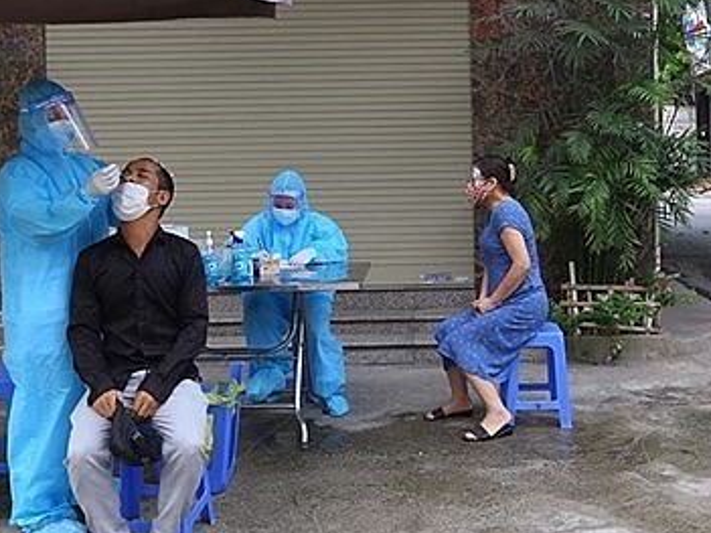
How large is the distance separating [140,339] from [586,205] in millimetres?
3484

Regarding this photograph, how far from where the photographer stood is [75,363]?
4.14 m

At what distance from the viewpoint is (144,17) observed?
5.90 meters

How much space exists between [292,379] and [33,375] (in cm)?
220

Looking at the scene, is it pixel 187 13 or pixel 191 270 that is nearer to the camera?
pixel 191 270

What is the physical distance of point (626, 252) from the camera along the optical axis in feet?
24.0

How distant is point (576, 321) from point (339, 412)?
2.00m

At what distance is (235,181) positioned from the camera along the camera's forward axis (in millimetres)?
8019

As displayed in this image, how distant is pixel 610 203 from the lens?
7.09 m

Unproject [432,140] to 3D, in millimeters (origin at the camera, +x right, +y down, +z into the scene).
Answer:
(555, -904, 7921)

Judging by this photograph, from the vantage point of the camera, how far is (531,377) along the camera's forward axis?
7002 millimetres

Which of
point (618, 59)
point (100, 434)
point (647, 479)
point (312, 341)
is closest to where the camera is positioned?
point (100, 434)

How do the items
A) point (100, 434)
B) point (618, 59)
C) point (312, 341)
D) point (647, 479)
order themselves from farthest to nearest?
point (618, 59) > point (312, 341) > point (647, 479) > point (100, 434)

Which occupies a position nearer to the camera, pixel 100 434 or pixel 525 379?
pixel 100 434

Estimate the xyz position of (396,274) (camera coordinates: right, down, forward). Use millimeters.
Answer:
(295, 58, 8023)

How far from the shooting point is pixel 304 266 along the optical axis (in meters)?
5.75

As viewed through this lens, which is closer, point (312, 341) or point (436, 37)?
point (312, 341)

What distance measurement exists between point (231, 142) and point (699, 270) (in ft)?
19.7

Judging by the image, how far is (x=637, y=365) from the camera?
23.6 feet

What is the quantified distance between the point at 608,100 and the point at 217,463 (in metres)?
3.98

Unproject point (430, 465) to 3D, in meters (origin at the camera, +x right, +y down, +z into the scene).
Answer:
(0.36, 0.94, 5.28)

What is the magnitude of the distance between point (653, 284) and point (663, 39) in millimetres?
1681

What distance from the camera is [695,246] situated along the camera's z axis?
14.3m
